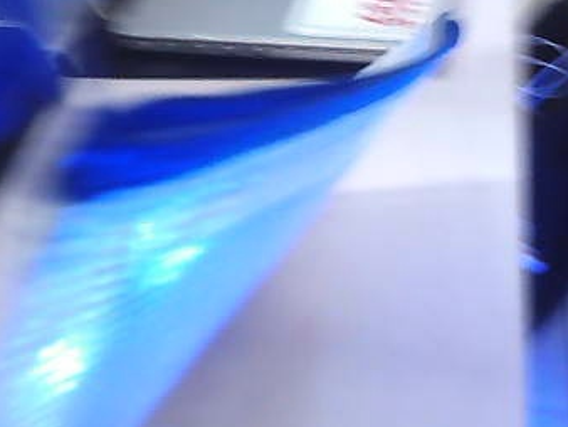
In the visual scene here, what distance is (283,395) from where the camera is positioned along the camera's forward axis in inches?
14.23

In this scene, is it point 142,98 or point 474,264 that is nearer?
point 474,264

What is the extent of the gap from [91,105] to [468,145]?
25.4 cm

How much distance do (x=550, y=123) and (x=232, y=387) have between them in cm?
91.6

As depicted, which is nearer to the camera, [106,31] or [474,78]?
[474,78]

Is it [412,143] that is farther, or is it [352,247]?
[412,143]

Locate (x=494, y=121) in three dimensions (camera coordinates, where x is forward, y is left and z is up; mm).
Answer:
(462, -124, 54)

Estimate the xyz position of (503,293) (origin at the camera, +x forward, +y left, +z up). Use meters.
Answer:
(0.384, -0.107, -0.039)

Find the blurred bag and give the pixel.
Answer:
(160, 293)

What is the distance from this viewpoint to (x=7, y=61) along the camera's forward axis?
502mm

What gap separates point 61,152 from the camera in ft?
1.618

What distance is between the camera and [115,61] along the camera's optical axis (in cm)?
54.6

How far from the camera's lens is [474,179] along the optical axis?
17.13 inches

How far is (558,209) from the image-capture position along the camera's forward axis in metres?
1.184

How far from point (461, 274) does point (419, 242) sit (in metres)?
0.028

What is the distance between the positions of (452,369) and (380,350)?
0.111 ft

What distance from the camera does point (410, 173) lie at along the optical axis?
44.3cm

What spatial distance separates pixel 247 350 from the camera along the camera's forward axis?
0.380 meters
